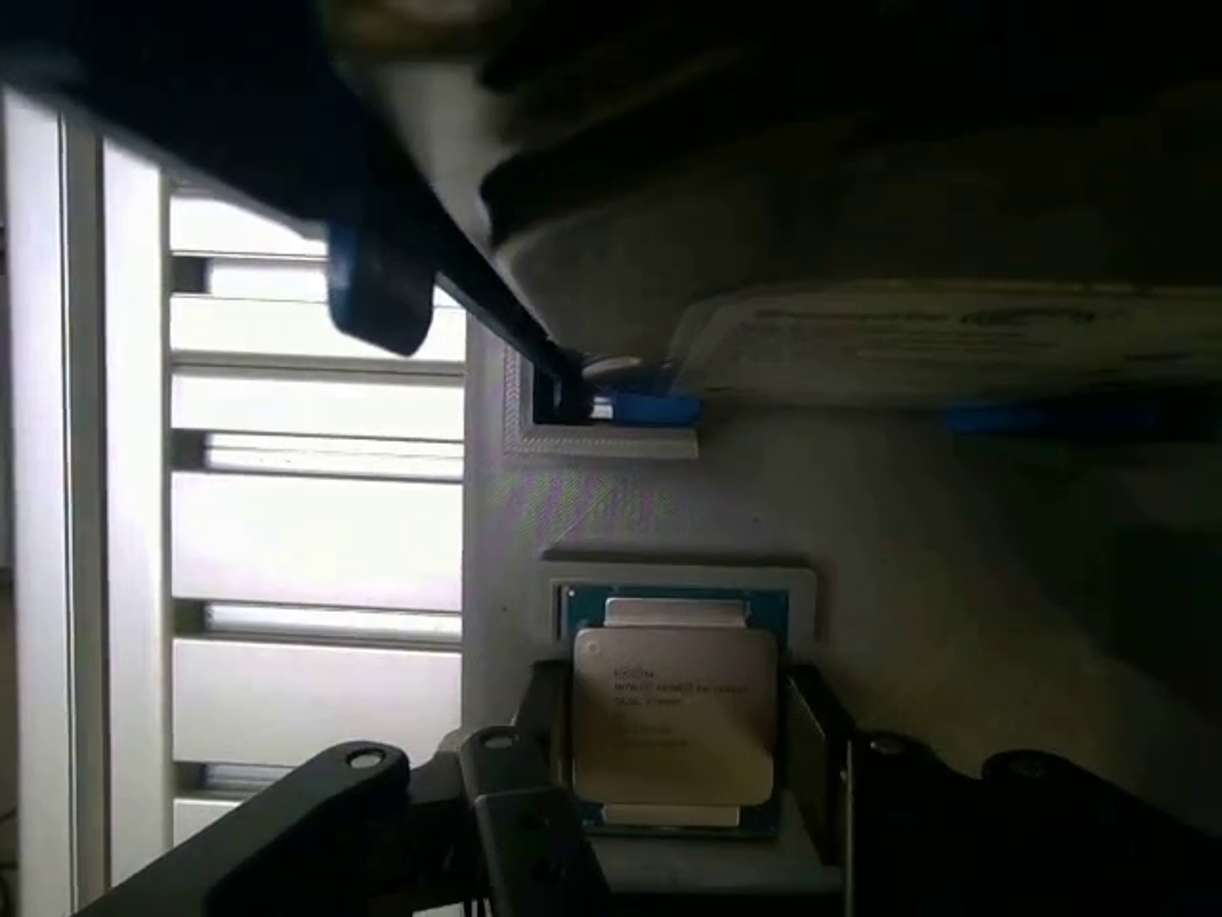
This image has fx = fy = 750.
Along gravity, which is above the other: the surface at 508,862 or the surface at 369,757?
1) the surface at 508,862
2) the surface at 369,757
1
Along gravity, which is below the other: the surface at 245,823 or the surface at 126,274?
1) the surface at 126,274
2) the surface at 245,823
1
